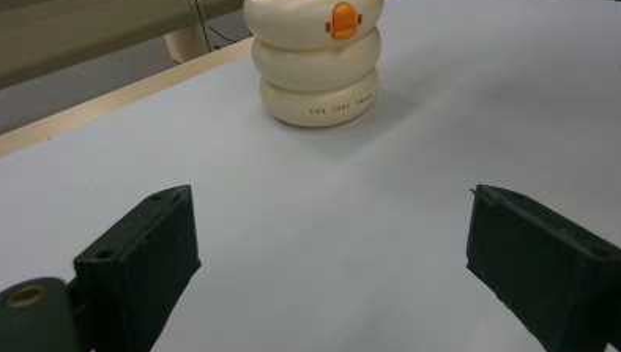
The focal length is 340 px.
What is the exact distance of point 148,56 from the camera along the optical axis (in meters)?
2.029

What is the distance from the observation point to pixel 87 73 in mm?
1838

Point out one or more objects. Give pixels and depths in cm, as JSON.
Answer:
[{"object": "holder", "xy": [319, 63], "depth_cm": 24.1}]

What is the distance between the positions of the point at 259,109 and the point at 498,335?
246 millimetres

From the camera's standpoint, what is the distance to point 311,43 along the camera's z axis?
230 millimetres

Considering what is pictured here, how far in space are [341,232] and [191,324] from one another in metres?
0.095

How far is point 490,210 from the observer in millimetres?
89

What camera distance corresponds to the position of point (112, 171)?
0.863ft

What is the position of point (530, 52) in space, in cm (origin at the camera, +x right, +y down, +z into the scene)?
(23.1, -13.0, 36.2)

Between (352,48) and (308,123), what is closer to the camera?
(352,48)

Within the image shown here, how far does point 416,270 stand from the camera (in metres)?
0.185

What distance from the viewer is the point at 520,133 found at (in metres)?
0.265

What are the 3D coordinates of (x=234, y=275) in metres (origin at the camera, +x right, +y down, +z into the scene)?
(-0.043, 0.055, 0.189)

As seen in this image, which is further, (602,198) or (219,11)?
(219,11)

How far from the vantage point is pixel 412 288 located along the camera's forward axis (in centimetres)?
17.7

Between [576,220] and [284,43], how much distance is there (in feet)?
0.697

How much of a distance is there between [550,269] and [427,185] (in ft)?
0.532

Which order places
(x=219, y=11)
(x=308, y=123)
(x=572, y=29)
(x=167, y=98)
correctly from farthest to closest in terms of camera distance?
1. (x=219, y=11)
2. (x=572, y=29)
3. (x=167, y=98)
4. (x=308, y=123)
